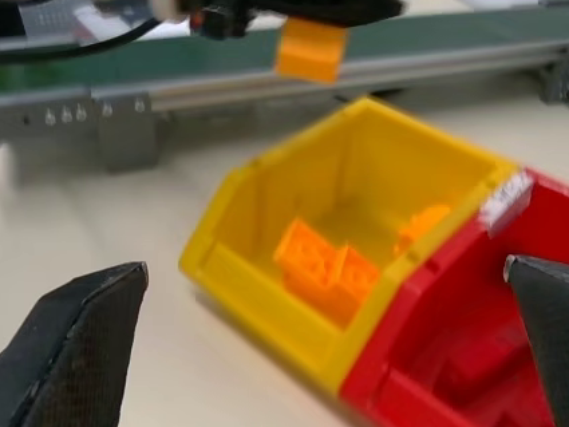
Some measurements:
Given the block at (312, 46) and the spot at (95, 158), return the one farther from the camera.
the spot at (95, 158)
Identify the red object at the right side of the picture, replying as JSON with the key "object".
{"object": "bin"}
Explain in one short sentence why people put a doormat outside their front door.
People use a doormat to wipe dirt and water off their shoes before going inside.
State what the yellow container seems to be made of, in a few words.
Smooth, hard plastic
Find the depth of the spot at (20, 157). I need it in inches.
approximately 16.6 inches
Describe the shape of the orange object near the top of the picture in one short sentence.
It is roughly cube-shaped, with a square-looking face.
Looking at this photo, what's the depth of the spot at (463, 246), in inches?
approximately 10.2 inches
